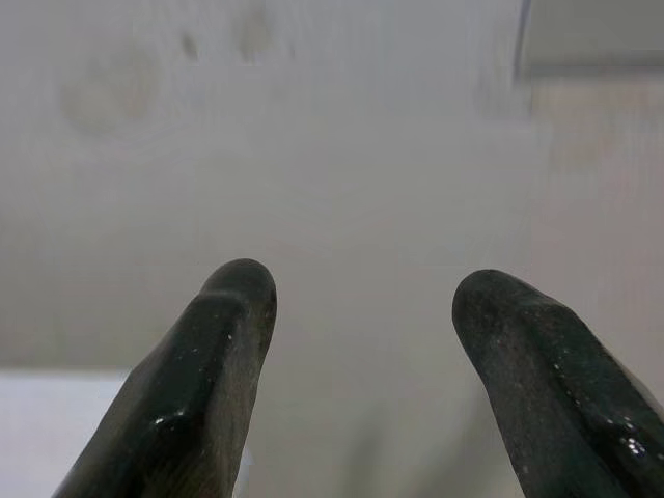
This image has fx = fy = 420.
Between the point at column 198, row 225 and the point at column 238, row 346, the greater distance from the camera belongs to the point at column 198, row 225.
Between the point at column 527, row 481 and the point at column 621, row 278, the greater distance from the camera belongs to the point at column 621, row 278.
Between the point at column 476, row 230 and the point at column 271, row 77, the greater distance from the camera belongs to the point at column 476, row 230.
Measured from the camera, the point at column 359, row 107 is 267 mm away.
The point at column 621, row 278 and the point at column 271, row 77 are 287 mm apart.
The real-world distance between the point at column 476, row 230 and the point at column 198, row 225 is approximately 208 mm.
